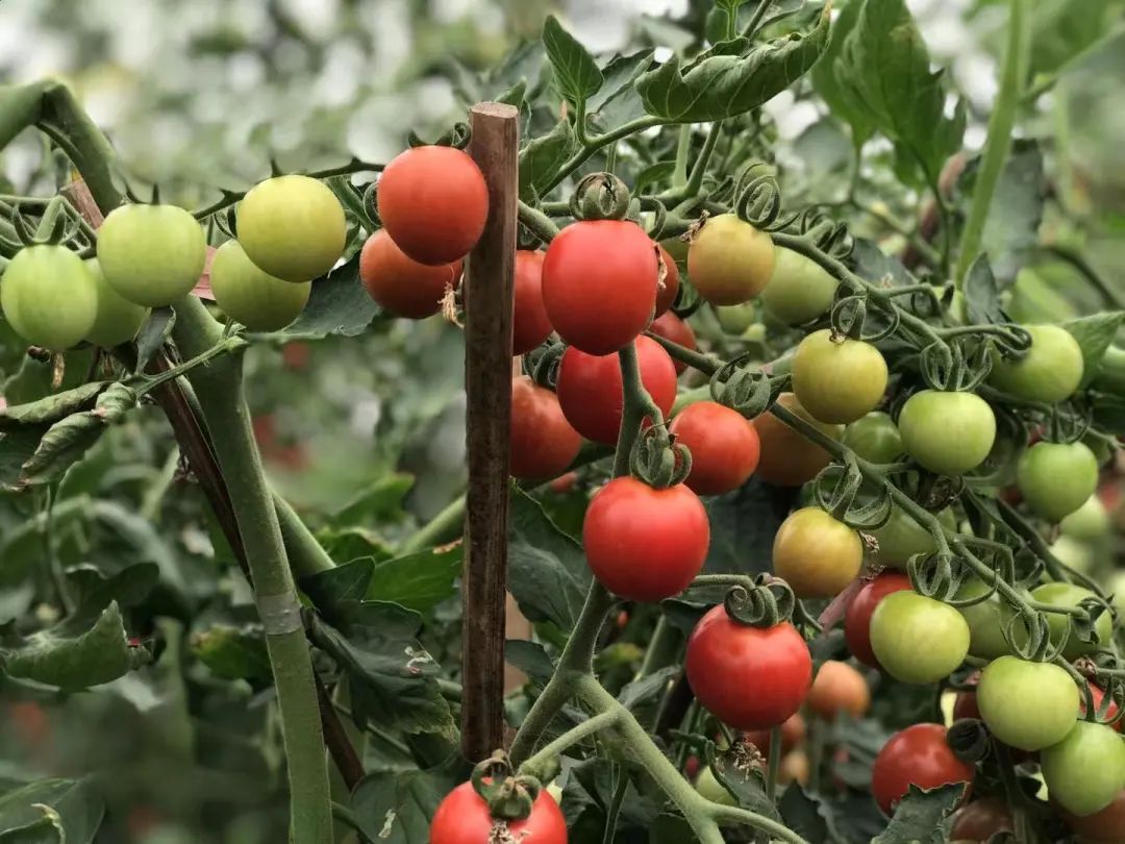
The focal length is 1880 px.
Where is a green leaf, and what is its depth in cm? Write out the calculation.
Pixel: (729, 78)
Endpoints: (646, 104), (826, 44)
Span in the image = √((826 - 646)² + (104 - 44)²) = 190 px
Physical span ≈ 5.3 cm
Depth = focal length · physical span / span in the image = 1880 · 5.3 / 190 = 52.4 cm
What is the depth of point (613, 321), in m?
0.51
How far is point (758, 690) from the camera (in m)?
0.57
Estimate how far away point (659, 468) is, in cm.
52.9
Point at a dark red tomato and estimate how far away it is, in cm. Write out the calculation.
Pixel: (600, 283)
Endpoints: (592, 353), (607, 220)
Span in the image = √((607 - 592)² + (353 - 220)²) = 134 px
Physical span ≈ 3.7 cm
Depth = focal length · physical span / span in the image = 1880 · 3.7 / 134 = 51.9 cm
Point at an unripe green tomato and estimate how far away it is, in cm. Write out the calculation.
Pixel: (151, 253)
Endpoints: (98, 237), (202, 268)
Span in the image = √((202 - 98)² + (268 - 237)²) = 109 px
Physical span ≈ 2.9 cm
Depth = focal length · physical span / span in the image = 1880 · 2.9 / 109 = 50.0 cm
